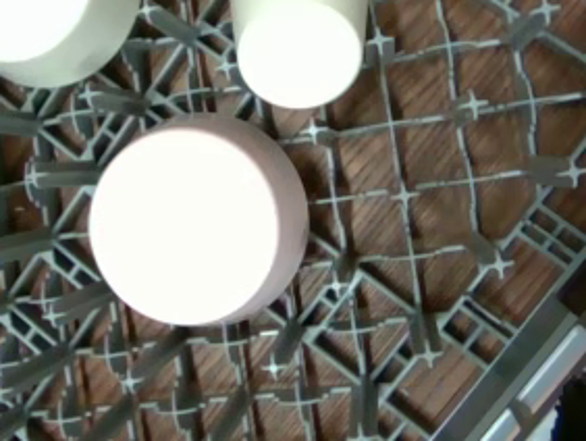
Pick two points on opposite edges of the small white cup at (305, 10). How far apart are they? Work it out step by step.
Physical span ~ 6.3 cm
Edges: (231, 10), (366, 10)
Span in pixels = 366 - 231 = 135 px
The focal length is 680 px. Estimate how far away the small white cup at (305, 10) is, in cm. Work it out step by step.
Depth = focal length * physical span / span in pixels = 680 * 6.3 / 135 = 31.7 cm
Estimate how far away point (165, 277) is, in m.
0.339
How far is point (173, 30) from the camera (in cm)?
37.6
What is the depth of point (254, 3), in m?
0.310
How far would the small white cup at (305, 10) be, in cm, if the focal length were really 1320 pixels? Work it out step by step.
Depth = focal length * physical span / span in pixels = 1320 * 6.3 / 135 = 61.6 cm
